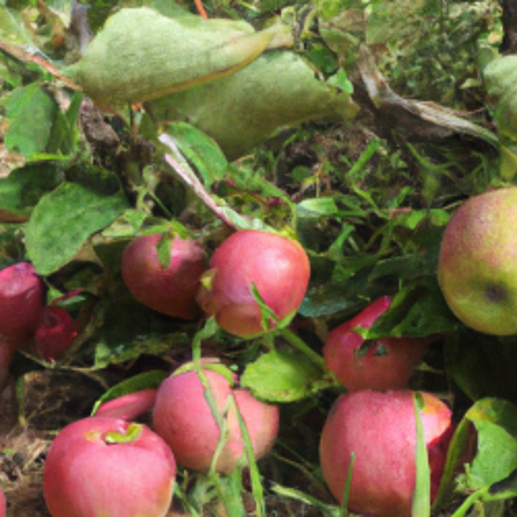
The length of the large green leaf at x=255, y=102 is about 114 millimeters.
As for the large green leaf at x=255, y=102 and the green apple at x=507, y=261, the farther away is the large green leaf.
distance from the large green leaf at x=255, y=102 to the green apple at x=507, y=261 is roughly 188 millimeters
